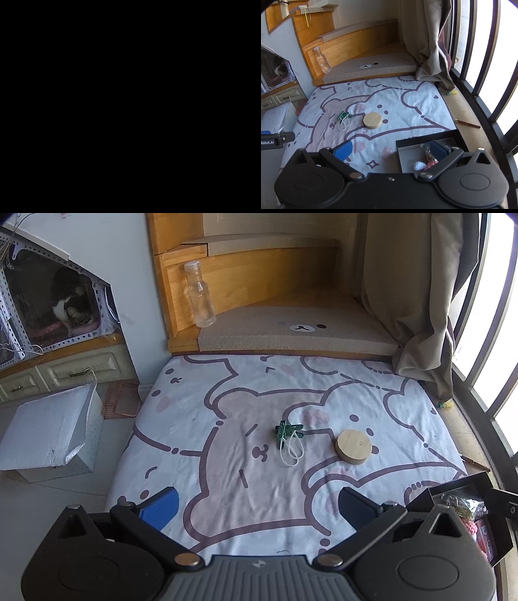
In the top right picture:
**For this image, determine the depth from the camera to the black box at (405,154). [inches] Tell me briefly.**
The camera is 13.0 inches from the black box at (405,154).

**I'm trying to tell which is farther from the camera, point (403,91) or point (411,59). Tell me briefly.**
That's point (411,59).

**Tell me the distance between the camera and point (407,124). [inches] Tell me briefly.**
Point (407,124) sits about 16.3 inches away.

